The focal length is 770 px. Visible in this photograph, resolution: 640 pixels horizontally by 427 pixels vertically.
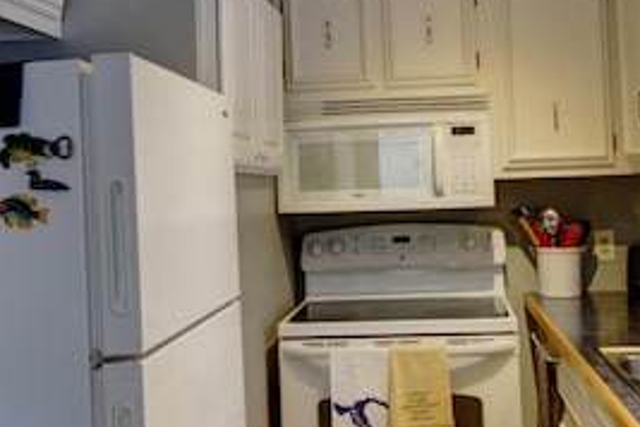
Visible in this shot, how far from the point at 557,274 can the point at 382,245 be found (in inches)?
26.7

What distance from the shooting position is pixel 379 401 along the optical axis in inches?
98.2

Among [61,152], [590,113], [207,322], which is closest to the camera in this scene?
[61,152]

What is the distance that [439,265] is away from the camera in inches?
119

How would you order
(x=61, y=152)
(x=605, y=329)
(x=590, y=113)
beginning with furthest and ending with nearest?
(x=590, y=113), (x=605, y=329), (x=61, y=152)

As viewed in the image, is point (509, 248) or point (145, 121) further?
point (509, 248)

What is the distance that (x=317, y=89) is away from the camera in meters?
2.86

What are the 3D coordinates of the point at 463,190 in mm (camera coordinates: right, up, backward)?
(523, 86, -2746)

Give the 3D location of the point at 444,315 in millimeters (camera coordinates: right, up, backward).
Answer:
(438, -347, -2681)

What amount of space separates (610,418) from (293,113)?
1.61m

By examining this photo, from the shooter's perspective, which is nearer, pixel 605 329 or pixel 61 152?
pixel 61 152

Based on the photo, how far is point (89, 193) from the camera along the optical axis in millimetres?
1378

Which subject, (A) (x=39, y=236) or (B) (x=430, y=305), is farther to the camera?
(B) (x=430, y=305)

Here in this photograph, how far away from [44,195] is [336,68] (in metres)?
1.66

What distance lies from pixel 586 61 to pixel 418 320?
1.13 metres

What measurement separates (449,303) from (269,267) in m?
0.69

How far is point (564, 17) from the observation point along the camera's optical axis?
2747mm

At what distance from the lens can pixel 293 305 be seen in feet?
10.1

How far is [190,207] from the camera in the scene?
1.68 meters

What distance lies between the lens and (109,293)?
1.39 metres

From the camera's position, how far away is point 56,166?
53.9 inches

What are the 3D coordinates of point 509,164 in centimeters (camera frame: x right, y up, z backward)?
(71, 19, -281)

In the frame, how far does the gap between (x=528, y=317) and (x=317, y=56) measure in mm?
1265
